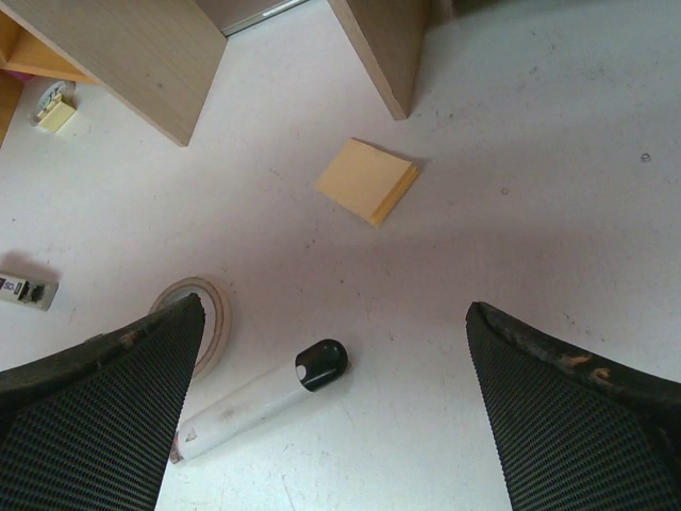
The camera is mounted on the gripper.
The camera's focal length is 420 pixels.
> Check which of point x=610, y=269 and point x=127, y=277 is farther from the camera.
point x=127, y=277
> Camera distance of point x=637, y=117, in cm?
roughly 25.1 cm
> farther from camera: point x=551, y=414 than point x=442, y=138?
nope
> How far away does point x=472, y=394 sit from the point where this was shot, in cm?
roughly 23.8 cm
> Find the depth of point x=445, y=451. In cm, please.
roughly 23.4 cm
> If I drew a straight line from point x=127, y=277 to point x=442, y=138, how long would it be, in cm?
roughly 32.8 cm
